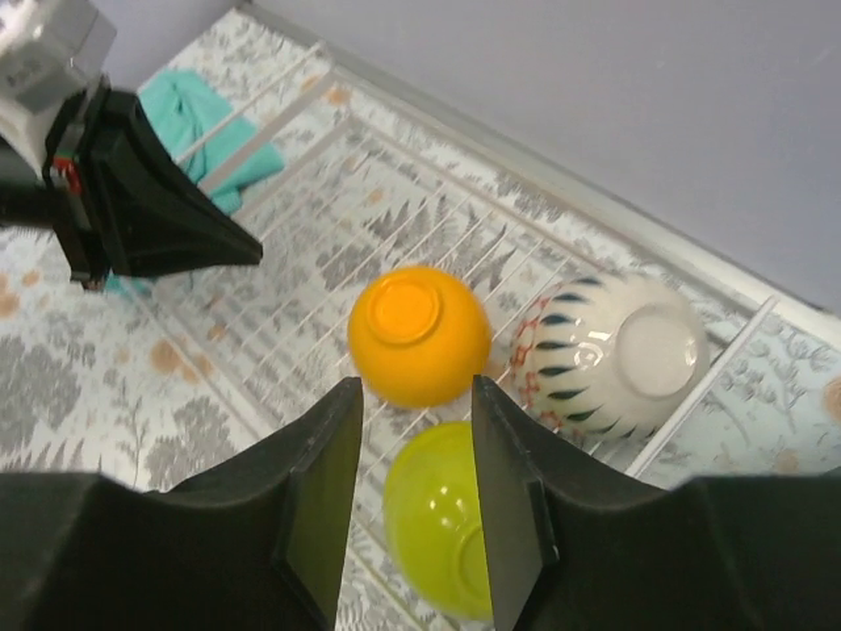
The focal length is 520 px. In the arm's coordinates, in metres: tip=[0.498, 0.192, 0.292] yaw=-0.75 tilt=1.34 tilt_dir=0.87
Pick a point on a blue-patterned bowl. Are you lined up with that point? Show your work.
Blue-patterned bowl: pixel (609, 351)
Where the gripper would land if lowered vertically: (492, 505)
Offset right in the image ≈ 0.080 m
Offset up in the image ≈ 0.067 m
Image right, in the arm's axes = (cos(yaw), sin(yaw)) = (cos(-0.75), sin(-0.75)) = (0.732, -0.682)
Image up, in the arm's axes = (-sin(yaw), cos(yaw)) = (0.682, 0.732)
Move = offset right * image right + offset up * image up = 0.080 * (0.732, -0.682) + 0.067 * (0.682, 0.732) = (0.104, -0.006) m
Target = tip + move = (0.498, 0.192) + (0.104, -0.006) = (0.602, 0.186) m
Length of the move = sqrt(0.104^2 + (-0.006)^2) = 0.104 m
Lined up (within 0.02 m)? 0.104 >= 0.02, so no
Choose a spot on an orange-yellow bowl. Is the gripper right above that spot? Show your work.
Orange-yellow bowl: pixel (418, 329)
Where the gripper would land if lowered vertically: (492, 505)
Offset right in the image ≈ -0.035 m
Offset up in the image ≈ 0.099 m
Image right, in the arm's axes = (cos(yaw), sin(yaw)) = (cos(-0.75), sin(-0.75)) = (0.732, -0.682)
Image up, in the arm's axes = (-sin(yaw), cos(yaw)) = (0.682, 0.732)
Move = offset right * image right + offset up * image up = -0.035 * (0.732, -0.682) + 0.099 * (0.682, 0.732) = (0.042, 0.096) m
Target = tip + move = (0.498, 0.192) + (0.042, 0.096) = (0.540, 0.288) m
Length of the move = sqrt(0.042^2 + 0.096^2) = 0.105 m
Lined up (within 0.02 m)? 0.105 >= 0.02, so no
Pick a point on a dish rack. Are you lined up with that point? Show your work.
Dish rack: pixel (377, 193)
Where the gripper would land if lowered vertically: (492, 505)
Offset right in the image ≈ -0.098 m
Offset up in the image ≈ 0.305 m
Image right, in the arm's axes = (cos(yaw), sin(yaw)) = (cos(-0.75), sin(-0.75)) = (0.732, -0.682)
Image up, in the arm's axes = (-sin(yaw), cos(yaw)) = (0.682, 0.732)
Move = offset right * image right + offset up * image up = -0.098 * (0.732, -0.682) + 0.305 * (0.682, 0.732) = (0.136, 0.290) m
Target = tip + move = (0.498, 0.192) + (0.136, 0.290) = (0.634, 0.482) m
Length of the move = sqrt(0.136^2 + 0.290^2) = 0.320 m
Lined up (within 0.02 m)? 0.320 >= 0.02, so no
